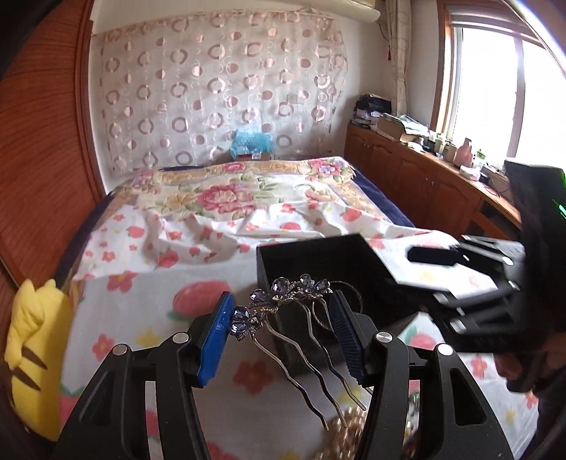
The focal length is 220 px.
[INFO] farther one between the spot at pixel <176, 244> and the jewelled hair comb near <281, 288>: The spot at pixel <176, 244>.
[INFO] the spot at pixel <431, 304> or the spot at pixel <271, 187> farther away: The spot at pixel <271, 187>.
[INFO] farther object (the spot at pixel <398, 128> | the spot at pixel <198, 137>): The spot at pixel <198, 137>.
[INFO] estimated depth of the spot at pixel <324, 246>: 10 inches.
[INFO] depth of the spot at pixel <444, 173>: 42 inches.
[INFO] the spot at pixel <398, 128> → the jewelled hair comb near <281, 288> length: 69 inches.
